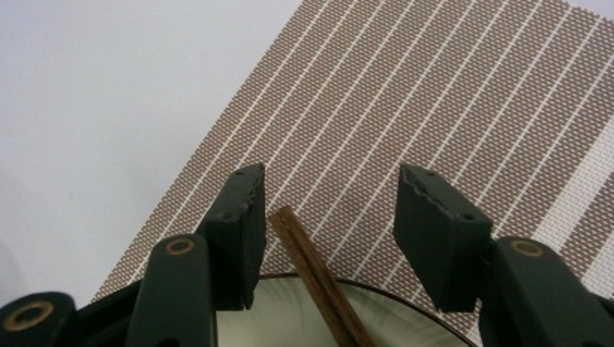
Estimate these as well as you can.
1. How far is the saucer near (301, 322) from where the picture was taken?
roughly 0.134 meters
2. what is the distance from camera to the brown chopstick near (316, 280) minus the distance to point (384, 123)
roughly -0.037 meters
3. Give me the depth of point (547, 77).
roughly 0.147 meters
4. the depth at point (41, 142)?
roughly 0.188 meters
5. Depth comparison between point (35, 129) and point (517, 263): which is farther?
point (35, 129)
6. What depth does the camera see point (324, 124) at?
roughly 0.161 meters
